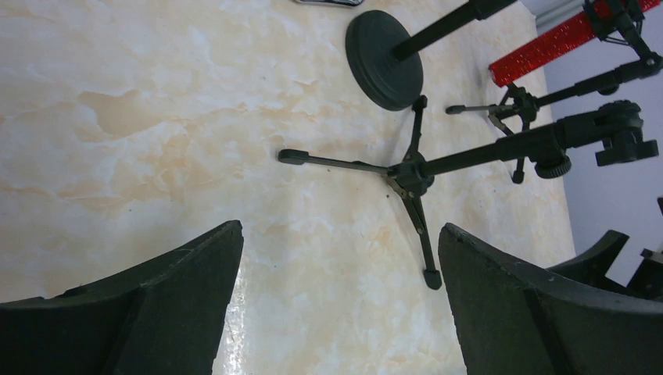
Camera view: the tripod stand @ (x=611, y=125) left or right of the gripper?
right
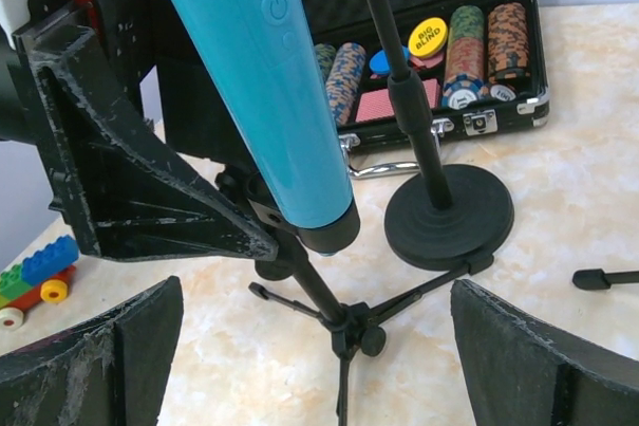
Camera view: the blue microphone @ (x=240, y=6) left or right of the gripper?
left
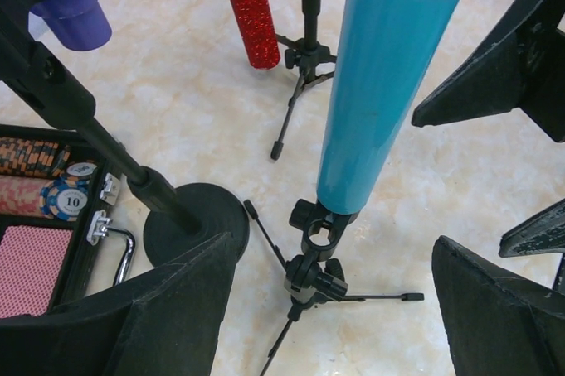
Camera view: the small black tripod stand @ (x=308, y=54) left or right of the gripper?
left
